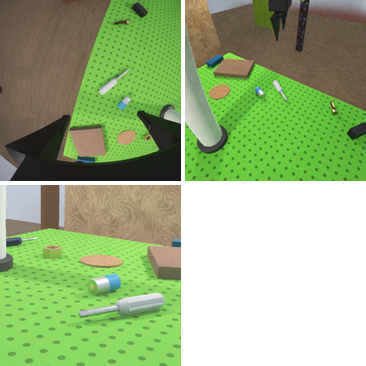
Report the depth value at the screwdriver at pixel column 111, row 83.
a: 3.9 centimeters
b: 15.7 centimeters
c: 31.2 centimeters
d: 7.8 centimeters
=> c
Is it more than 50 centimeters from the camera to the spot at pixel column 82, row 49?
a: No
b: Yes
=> b
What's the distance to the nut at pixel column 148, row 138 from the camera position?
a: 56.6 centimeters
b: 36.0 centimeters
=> b
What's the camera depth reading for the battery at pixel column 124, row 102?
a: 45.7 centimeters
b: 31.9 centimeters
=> b
